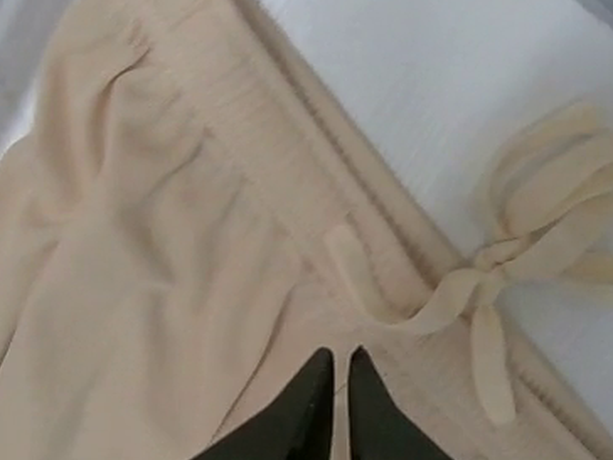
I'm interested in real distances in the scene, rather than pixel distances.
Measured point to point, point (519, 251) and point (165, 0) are 15.8 centimetres apart.
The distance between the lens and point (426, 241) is 25.4 centimetres.
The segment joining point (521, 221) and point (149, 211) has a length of 14.2 centimetres.
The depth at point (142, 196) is 25.8 centimetres.
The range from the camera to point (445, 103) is 24.2 centimetres.
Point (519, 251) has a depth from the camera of 25.1 centimetres.
